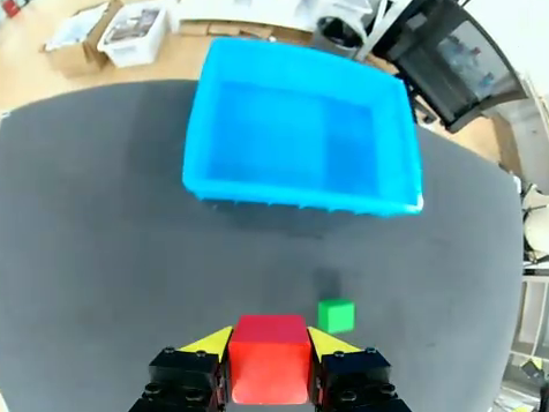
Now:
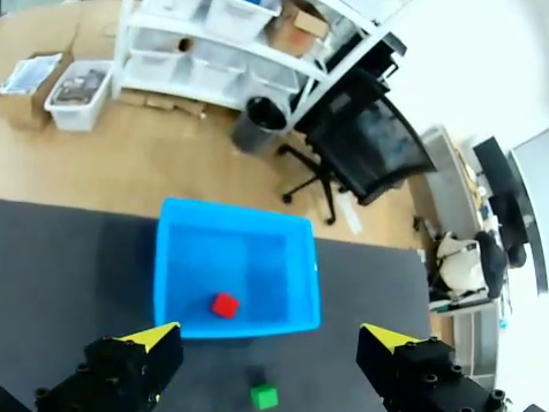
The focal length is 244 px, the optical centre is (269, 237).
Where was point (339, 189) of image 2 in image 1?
[424, 118]
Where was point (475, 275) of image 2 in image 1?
out of view
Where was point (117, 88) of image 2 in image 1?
[175, 21]
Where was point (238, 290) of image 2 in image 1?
[312, 160]
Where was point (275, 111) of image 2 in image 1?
[349, 31]
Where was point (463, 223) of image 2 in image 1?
[547, 179]
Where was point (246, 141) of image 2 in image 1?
hidden
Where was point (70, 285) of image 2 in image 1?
[98, 157]
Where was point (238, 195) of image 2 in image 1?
hidden
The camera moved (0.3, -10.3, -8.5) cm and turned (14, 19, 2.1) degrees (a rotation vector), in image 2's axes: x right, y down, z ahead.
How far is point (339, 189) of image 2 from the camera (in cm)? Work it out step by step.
Match in image 1: (424, 118)
Lens distortion: too large to triangulate
Depth ≈ 167.2 cm
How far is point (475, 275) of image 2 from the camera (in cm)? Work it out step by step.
Match in image 1: out of view, so can't triangulate
Depth ≈ 130.2 cm
